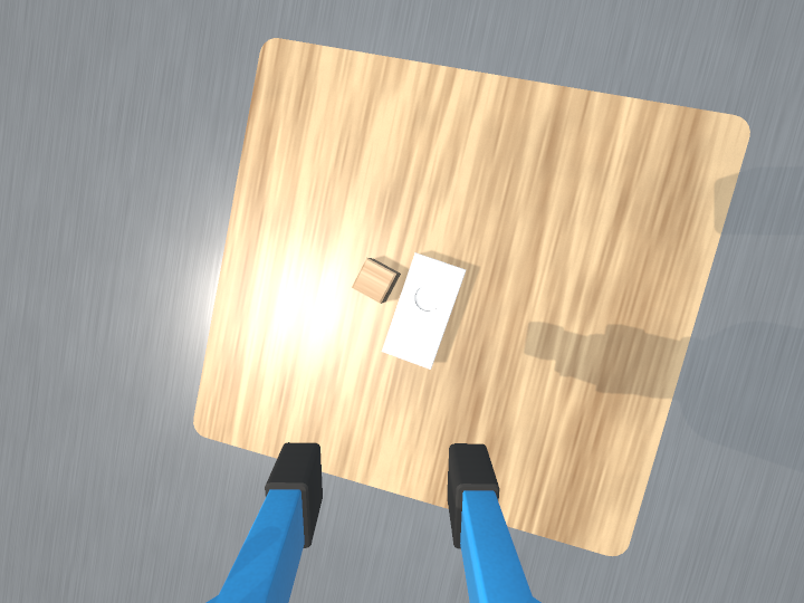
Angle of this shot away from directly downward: 9 degrees
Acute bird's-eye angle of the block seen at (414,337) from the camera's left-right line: 71 degrees
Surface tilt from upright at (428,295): 90 degrees
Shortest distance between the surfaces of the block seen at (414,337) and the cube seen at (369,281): 0.7 centimeters
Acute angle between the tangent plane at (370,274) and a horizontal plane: 0 degrees
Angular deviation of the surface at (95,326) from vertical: 90 degrees
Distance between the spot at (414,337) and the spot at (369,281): 4.7 centimeters
